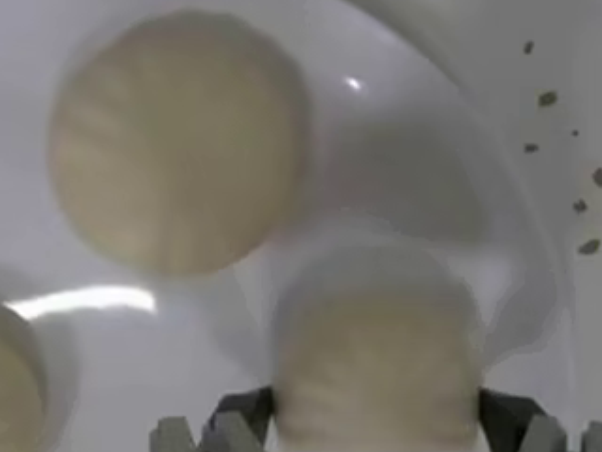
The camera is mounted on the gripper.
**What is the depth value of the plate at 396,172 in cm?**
23.3 centimeters

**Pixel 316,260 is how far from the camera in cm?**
25.3 centimeters

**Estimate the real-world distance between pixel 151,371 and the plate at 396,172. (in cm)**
12.0 centimeters

